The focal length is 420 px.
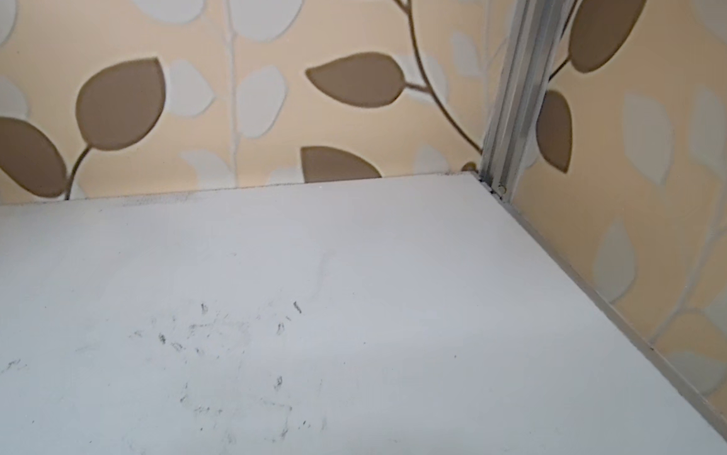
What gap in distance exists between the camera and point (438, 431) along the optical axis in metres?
0.24

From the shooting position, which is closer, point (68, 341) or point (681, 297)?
point (68, 341)

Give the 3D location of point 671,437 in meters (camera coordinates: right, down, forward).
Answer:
(0.169, 0.110, 0.246)

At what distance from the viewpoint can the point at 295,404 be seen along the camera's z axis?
243mm

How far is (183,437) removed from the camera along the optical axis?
0.716 ft

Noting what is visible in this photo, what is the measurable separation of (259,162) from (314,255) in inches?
6.90

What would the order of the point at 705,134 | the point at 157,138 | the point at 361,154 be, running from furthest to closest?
the point at 361,154 > the point at 157,138 > the point at 705,134

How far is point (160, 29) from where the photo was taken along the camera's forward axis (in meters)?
0.41

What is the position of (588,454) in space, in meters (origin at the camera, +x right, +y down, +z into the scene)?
(0.120, 0.115, 0.234)

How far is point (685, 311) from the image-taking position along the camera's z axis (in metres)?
0.35

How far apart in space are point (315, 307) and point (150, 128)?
286 millimetres

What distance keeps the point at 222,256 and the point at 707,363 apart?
38.2 cm

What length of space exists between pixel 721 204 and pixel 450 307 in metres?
0.19

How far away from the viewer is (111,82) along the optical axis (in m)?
0.42

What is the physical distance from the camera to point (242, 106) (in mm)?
463

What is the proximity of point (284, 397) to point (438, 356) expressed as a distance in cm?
10.6

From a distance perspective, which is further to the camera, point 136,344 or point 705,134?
point 705,134

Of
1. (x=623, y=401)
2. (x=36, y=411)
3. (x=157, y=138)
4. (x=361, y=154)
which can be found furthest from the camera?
(x=361, y=154)

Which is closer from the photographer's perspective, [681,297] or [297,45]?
[681,297]

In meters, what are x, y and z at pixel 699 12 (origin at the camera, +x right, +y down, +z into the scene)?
(0.232, -0.139, 0.340)

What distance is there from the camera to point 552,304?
33.6 centimetres

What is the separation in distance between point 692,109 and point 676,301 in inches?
5.26

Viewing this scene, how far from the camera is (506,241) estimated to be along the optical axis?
0.40m
